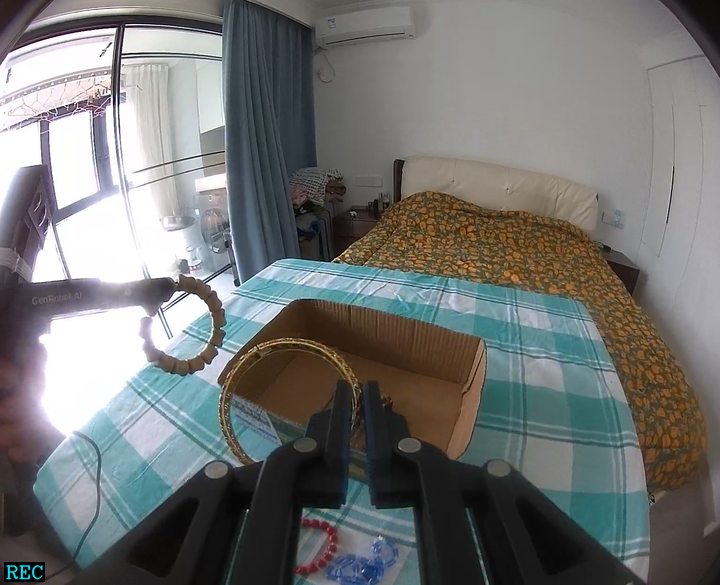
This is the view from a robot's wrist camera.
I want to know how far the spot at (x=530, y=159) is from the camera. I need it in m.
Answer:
1.84 metres
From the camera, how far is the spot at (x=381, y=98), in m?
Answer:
2.07 metres
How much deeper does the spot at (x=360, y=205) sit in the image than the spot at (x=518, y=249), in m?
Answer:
0.97 metres
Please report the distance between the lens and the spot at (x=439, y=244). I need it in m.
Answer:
1.76 metres
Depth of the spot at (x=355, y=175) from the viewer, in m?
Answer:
2.52 metres
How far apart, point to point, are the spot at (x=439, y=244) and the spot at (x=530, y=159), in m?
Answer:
1.17 metres
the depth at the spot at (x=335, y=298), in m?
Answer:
0.63 metres
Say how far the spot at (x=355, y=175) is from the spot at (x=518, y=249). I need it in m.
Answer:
1.58 metres
